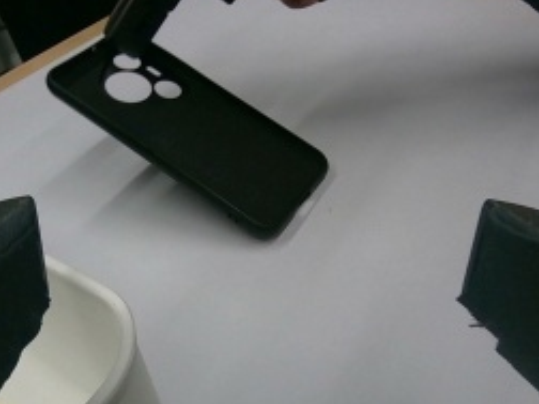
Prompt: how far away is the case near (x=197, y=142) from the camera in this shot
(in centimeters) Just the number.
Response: 27.0

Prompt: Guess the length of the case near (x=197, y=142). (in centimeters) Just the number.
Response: 16.5

